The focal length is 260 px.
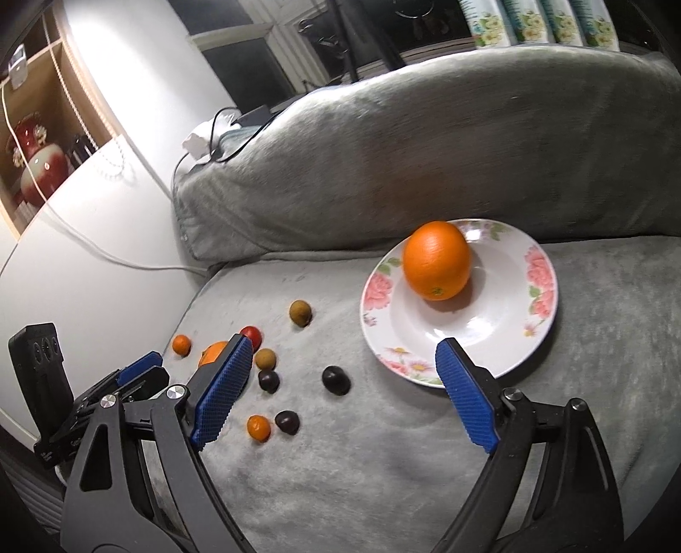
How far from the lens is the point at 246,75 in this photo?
26.96 inches

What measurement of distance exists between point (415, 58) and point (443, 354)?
973mm

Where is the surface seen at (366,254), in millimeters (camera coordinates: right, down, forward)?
(32, -19, 347)

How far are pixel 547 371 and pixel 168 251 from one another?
0.624 metres

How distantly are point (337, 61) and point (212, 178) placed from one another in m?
0.844

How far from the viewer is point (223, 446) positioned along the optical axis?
22.2cm

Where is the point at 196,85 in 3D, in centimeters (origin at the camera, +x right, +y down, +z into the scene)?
(-36.9, -46.6, 46.7)

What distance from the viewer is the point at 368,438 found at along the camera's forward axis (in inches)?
7.10

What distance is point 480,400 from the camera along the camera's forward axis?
0.222 feet

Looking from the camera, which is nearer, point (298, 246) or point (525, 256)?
point (525, 256)

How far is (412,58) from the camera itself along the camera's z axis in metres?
0.673

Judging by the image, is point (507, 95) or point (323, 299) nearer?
point (507, 95)

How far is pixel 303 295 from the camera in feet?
1.129

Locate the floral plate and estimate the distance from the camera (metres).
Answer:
(502, 306), 0.198 metres

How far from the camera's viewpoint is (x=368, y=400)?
20.7cm

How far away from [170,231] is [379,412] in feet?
1.705

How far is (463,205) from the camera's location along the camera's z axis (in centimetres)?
24.2
